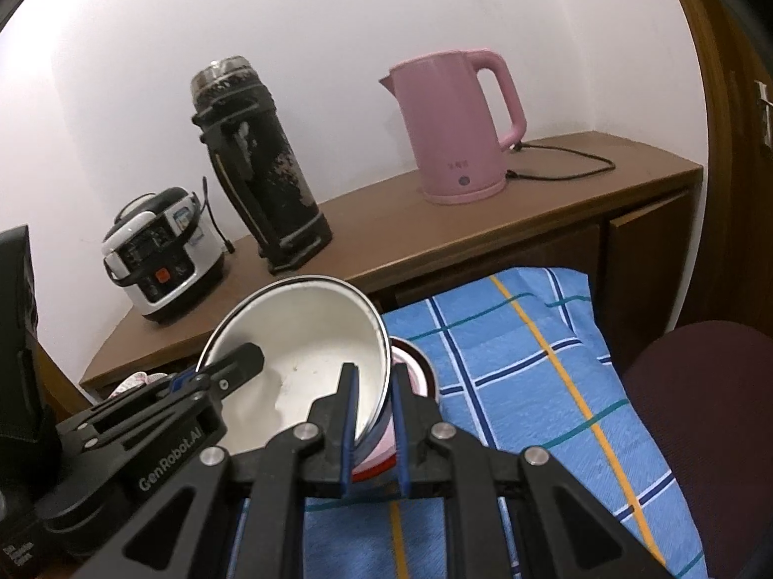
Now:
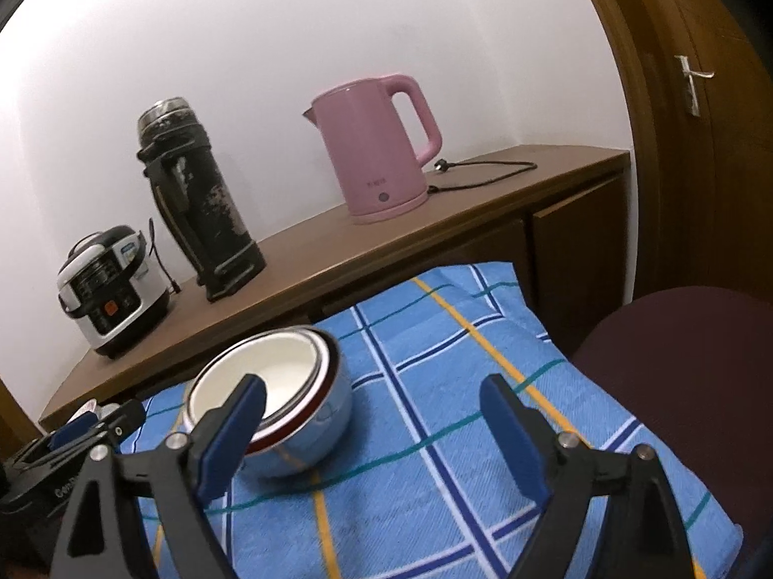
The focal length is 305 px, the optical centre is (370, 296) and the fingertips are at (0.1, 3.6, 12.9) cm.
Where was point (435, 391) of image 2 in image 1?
[512, 414]
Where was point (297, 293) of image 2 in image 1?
[372, 279]
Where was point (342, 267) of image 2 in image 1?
[421, 257]
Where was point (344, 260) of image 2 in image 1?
[423, 251]
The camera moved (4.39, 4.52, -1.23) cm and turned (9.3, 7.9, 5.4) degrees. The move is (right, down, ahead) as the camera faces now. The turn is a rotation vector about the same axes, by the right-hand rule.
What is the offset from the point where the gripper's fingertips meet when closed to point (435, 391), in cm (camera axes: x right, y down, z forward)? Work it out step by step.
In image 1: (512, 414)
Lens distortion: too large to triangulate
Estimated depth ≈ 21.6 cm
Right of the camera ≈ 4.8 cm
Down from the camera ≈ 7.1 cm
Offset = (right, down, depth) − fingertips = (4.8, 7.1, 21.6) − (0.1, 3.6, 12.9) = (4.7, 3.5, 8.7) cm
Would the fingertips close on that exact spot? no
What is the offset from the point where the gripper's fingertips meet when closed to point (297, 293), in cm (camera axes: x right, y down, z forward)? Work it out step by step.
In image 1: (372, 279)
Lens distortion: small
Without the rotation = (372, 279) rotated by (-9.3, -7.9, -5.4) degrees = (330, 331)
Shift in y = 331 − 293 = 38 px
Pixels from centre = 331 − 296 = 35 px
Depth = (focal length × move down − pixels from centre × move ahead) ÷ shift = (305 × 4.52 − 35 × (-1.23)) ÷ 38 = (1378.6 − (-43.05)) ÷ 38 = 1421.65 ÷ 38 = 37.4 cm
Right of the camera ≈ -9.1 cm
Down from the camera ≈ -0.3 cm
Offset = (right, down, depth) − fingertips = (-9.1, -0.3, 37.4) − (0.1, 3.6, 12.9) = (-9.2, -3.9, 24.5) cm
Would the fingertips close on that exact spot? no
